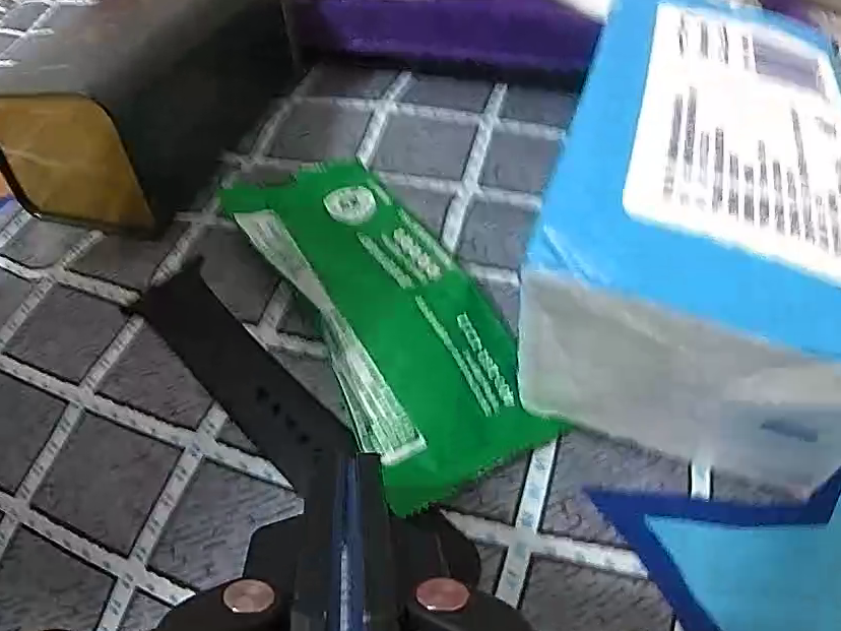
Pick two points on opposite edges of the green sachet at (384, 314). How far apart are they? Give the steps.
True size ≈ 4.6 cm
Opposite edges: (326, 349), (464, 268)
Size in pixels = √((464 - 326)² + (349 - 268)²) = 160 px
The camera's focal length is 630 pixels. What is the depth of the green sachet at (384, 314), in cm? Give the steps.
Distance from the camera = focal length × true size / size in pixels = 630 × 4.6 / 160 = 18.1 cm
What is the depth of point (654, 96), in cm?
14.2
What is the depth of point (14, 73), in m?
0.192
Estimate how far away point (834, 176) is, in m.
0.116
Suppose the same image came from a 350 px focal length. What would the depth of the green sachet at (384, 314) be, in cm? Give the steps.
Distance from the camera = focal length × true size / size in pixels = 350 × 4.6 / 160 = 10.1 cm
